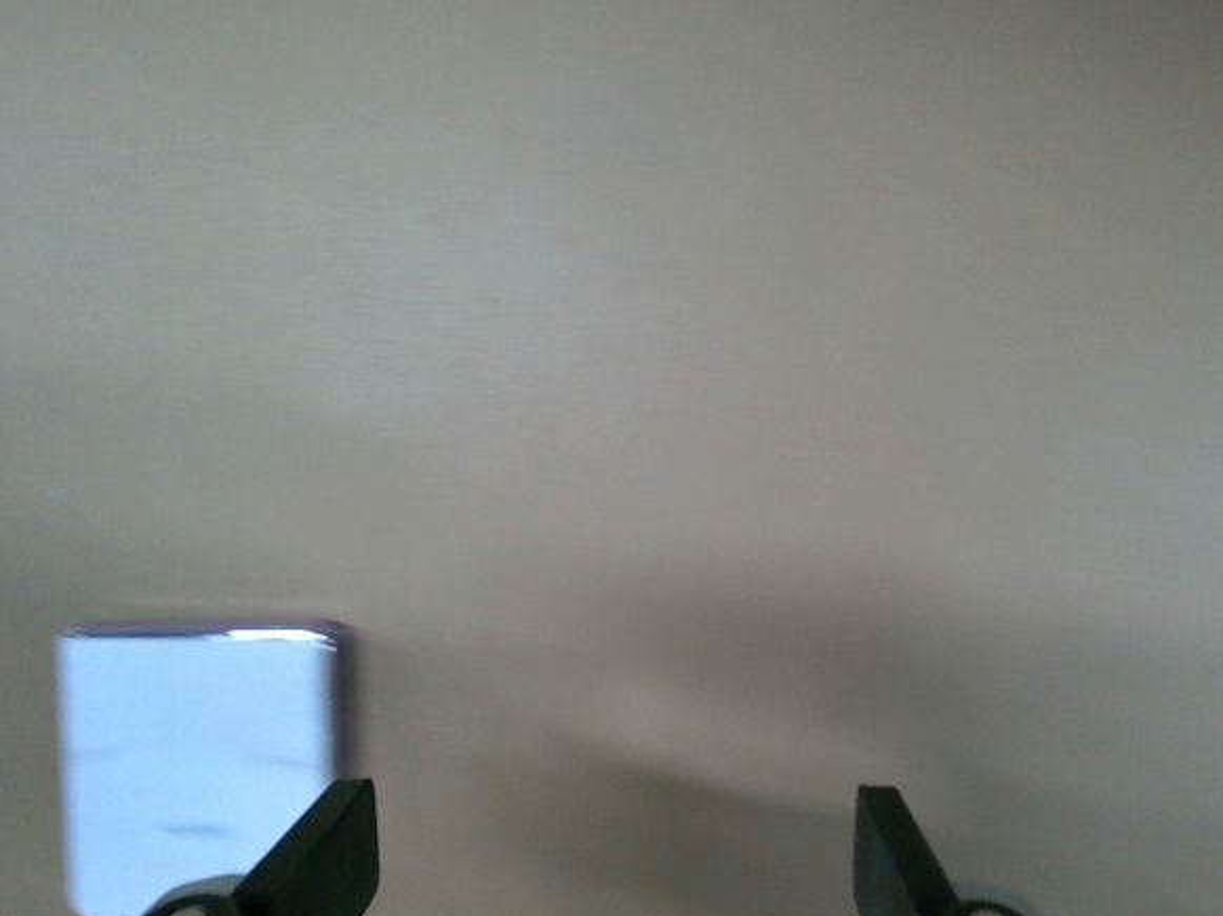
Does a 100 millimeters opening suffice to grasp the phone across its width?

Yes

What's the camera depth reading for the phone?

232 millimeters

